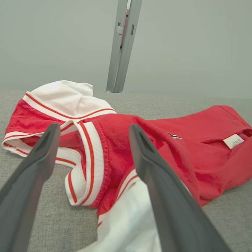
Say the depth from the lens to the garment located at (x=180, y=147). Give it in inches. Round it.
7in.
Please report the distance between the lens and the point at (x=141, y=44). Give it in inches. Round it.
26in.
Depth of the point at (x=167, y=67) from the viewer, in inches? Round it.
29in.
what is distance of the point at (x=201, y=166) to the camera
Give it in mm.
241mm.
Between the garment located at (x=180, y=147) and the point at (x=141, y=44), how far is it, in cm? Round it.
58cm.
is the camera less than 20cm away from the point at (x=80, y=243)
Yes.
